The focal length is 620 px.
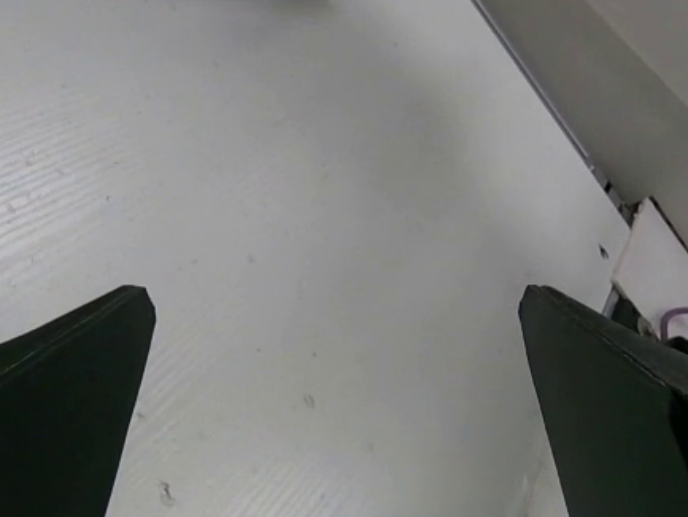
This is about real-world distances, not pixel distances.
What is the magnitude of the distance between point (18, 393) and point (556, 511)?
16.04 inches

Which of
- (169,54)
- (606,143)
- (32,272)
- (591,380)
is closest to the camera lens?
(591,380)

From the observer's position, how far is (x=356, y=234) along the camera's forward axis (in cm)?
40.7

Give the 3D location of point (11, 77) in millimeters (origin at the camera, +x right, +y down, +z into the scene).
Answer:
(-161, -88, 299)

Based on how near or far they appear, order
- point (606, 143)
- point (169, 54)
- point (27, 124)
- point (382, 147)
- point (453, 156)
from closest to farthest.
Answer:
point (27, 124), point (169, 54), point (382, 147), point (453, 156), point (606, 143)

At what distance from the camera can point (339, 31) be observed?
1.574ft

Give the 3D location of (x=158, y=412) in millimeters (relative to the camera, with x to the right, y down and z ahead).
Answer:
(-84, 69, 286)

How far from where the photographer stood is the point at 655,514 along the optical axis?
3.37 inches

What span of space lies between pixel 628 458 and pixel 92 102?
0.31 meters

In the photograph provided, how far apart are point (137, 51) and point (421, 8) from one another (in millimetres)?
318

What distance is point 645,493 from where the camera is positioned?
8.8 centimetres

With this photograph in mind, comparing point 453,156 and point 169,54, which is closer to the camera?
point 169,54

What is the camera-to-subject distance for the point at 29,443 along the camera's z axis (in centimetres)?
9.9

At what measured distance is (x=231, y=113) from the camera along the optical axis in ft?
1.24

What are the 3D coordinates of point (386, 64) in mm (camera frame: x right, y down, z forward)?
(35, -160, 504)

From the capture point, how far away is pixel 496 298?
47.6 cm

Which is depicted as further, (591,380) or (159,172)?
(159,172)

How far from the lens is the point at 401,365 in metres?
0.39

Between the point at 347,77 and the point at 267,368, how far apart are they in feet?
0.79

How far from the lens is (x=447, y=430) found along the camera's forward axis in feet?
1.29

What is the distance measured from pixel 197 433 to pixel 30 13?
0.23m

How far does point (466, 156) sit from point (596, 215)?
0.646 ft

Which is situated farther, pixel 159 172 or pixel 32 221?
pixel 159 172
